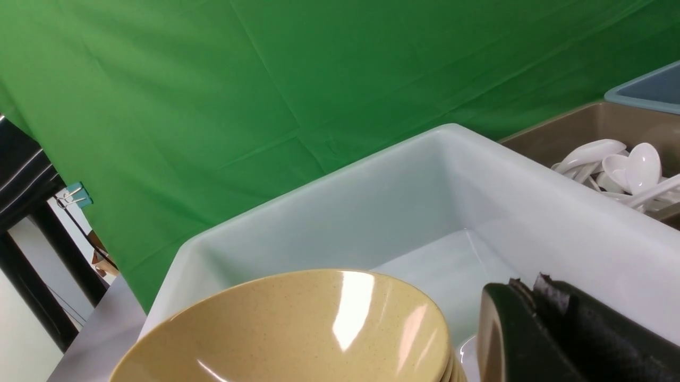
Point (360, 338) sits 37 centimetres from the camera.
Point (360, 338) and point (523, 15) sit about 50 centimetres from each other.
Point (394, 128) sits 68 centimetres from the camera.
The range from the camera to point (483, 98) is 67 centimetres.
